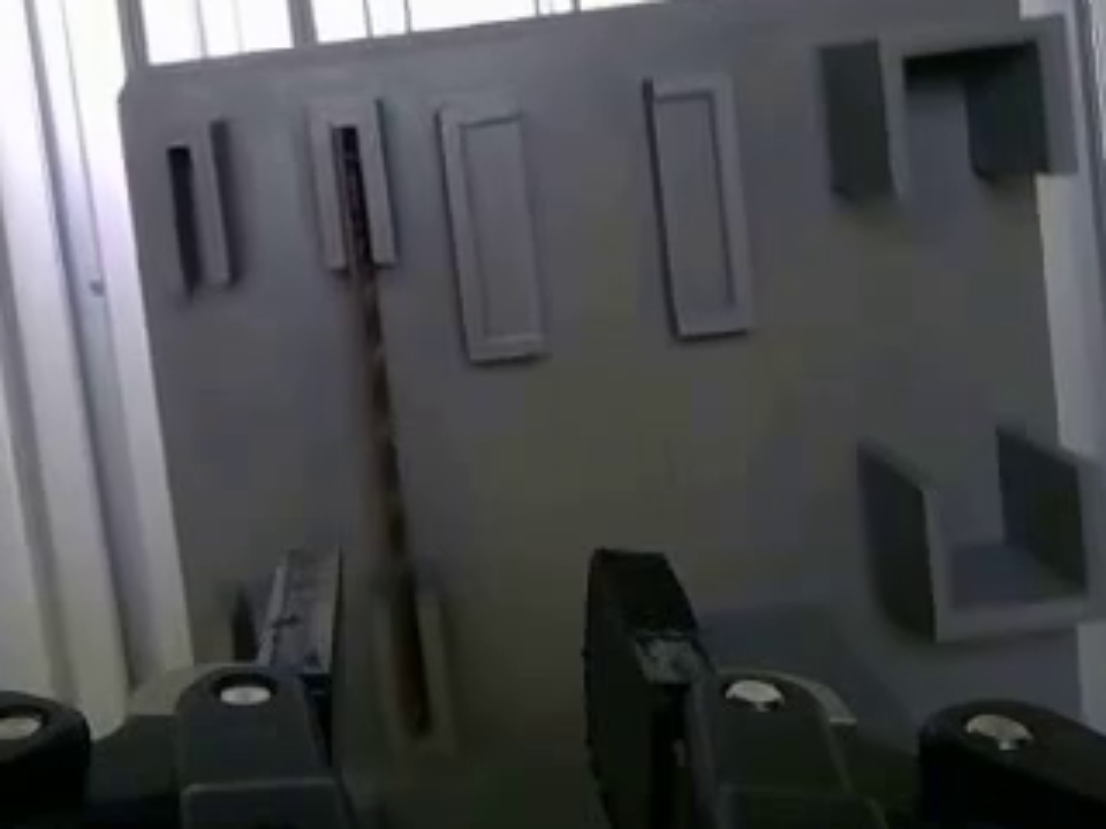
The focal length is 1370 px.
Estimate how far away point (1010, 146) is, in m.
0.292
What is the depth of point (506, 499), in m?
0.318
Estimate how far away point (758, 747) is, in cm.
10.5
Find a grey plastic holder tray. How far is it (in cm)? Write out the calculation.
Position in the image: (710, 250)
Edge pixels: (177, 518), (1048, 407)
Apparent span = sqrt((1048 - 177)^2 + (518 - 407)^2) = 878 px
Real span ≈ 20.4 cm
Depth = focal length * real span / apparent span = 1370 * 20.4 / 878 = 31.8 cm
